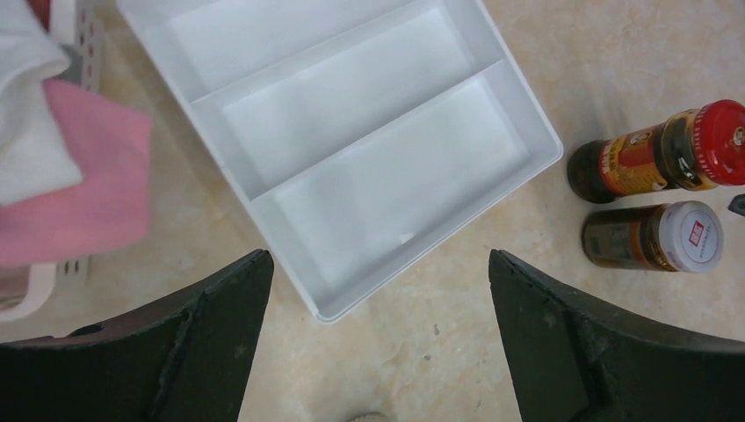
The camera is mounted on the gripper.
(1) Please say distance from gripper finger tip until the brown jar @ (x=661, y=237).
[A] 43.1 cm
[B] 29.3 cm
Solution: [B] 29.3 cm
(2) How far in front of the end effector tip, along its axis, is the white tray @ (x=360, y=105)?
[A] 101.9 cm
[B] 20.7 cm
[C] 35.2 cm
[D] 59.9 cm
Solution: [B] 20.7 cm
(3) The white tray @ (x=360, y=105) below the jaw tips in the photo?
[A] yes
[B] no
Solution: [B] no
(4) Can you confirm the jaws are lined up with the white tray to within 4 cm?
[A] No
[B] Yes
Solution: [A] No
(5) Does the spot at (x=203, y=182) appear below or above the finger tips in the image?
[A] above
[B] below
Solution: [A] above
